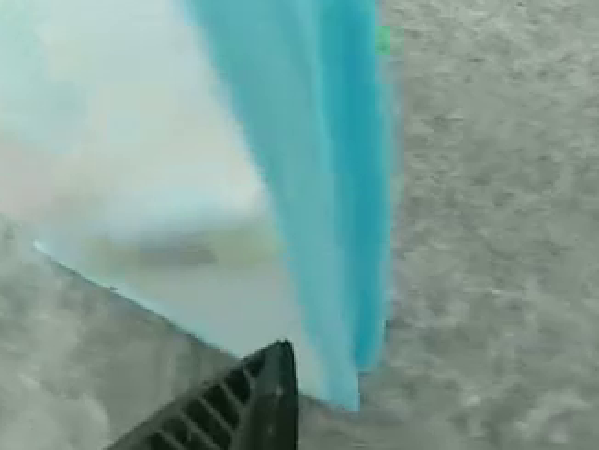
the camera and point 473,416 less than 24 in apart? Yes
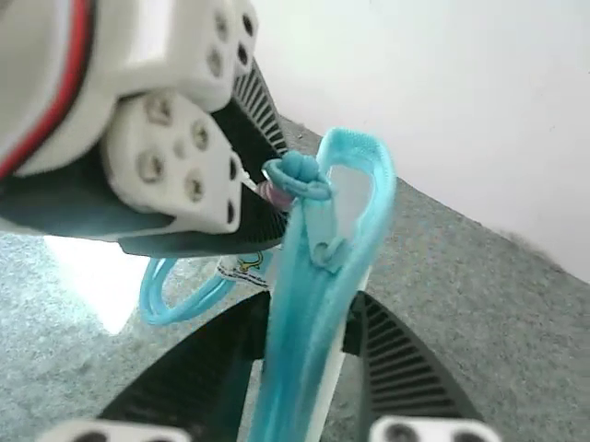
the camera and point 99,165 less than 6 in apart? Yes
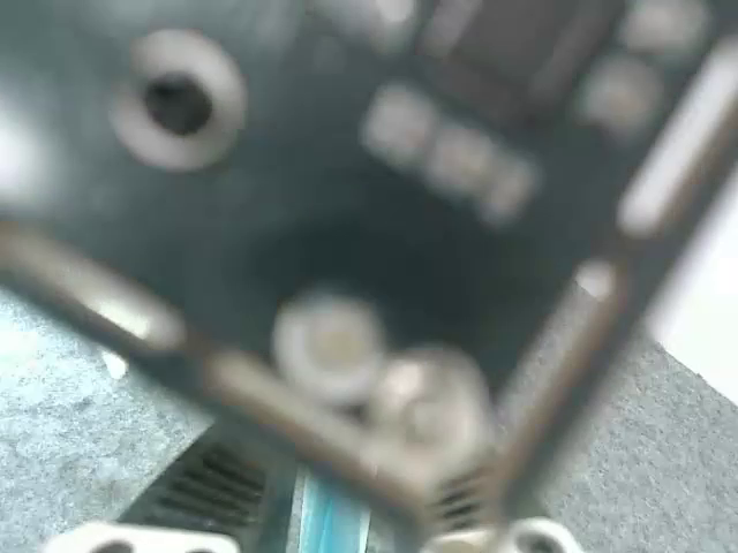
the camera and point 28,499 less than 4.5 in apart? No
